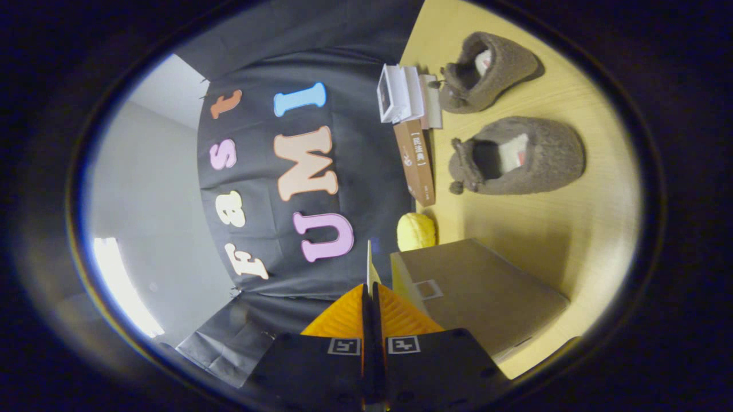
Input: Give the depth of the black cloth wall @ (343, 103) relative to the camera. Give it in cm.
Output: 73.6 cm
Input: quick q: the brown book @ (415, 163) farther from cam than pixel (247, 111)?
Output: nope
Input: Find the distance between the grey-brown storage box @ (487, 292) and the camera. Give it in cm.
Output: 16.0 cm
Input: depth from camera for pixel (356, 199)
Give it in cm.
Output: 89.9 cm
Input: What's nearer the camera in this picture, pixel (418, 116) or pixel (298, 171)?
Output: pixel (418, 116)
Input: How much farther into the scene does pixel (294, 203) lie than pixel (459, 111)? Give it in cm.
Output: 65.7 cm
